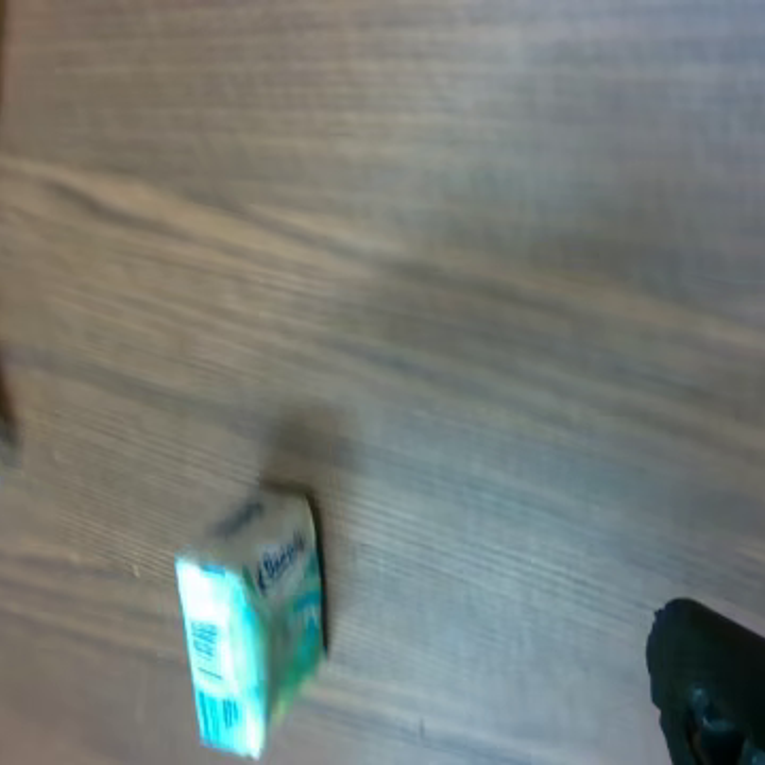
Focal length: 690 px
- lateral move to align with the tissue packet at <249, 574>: 0.9 in left
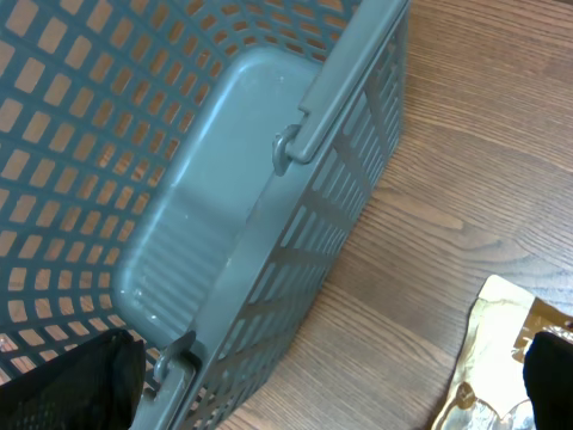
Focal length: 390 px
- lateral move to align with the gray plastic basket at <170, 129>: 6.9 in left
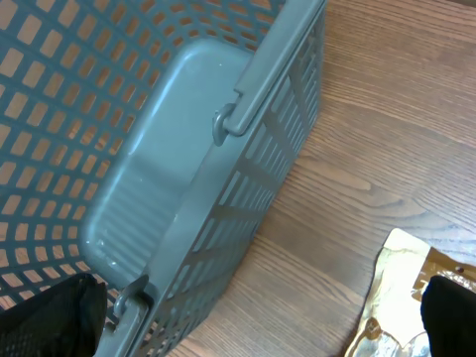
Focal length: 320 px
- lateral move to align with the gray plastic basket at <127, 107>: 6.9 in left
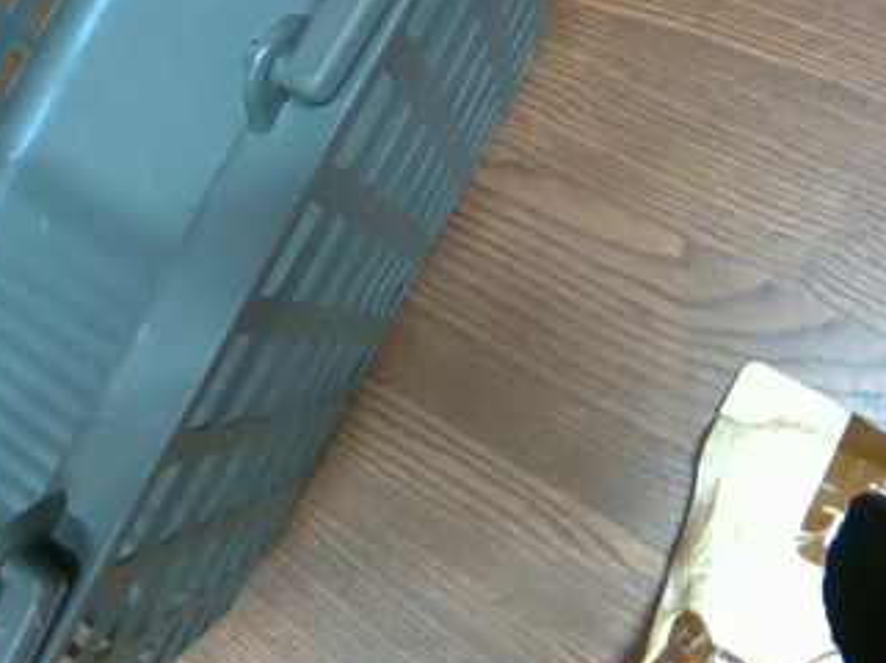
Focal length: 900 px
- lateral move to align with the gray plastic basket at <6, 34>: 6.9 in left
